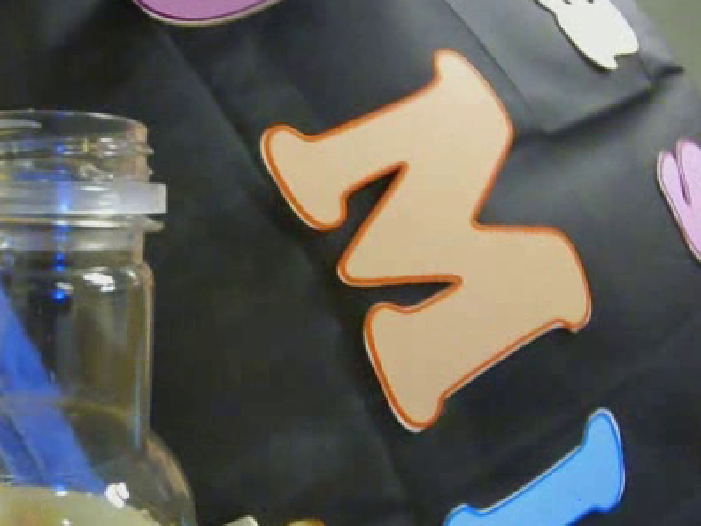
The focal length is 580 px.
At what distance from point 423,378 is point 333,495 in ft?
0.53

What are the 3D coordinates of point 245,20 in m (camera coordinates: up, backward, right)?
(0.324, -0.618, -0.089)

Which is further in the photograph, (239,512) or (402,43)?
(402,43)

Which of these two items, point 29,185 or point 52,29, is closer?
point 29,185

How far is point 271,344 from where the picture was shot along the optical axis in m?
0.55

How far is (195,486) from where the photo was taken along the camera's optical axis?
51.1 cm

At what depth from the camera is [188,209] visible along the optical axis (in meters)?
0.55

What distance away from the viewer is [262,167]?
0.58m

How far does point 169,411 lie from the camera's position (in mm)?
514

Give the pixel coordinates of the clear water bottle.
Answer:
[41, 459]

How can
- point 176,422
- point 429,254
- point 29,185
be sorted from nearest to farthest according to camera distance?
point 29,185 < point 176,422 < point 429,254

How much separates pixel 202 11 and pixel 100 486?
0.65 m

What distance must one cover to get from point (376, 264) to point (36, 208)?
1.727 ft

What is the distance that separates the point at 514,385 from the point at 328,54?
45.7cm

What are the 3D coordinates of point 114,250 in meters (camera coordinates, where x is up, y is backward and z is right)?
(0.002, -0.078, -0.034)

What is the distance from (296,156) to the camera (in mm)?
590

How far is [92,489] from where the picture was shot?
7.1 cm

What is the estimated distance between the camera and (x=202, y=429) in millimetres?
519
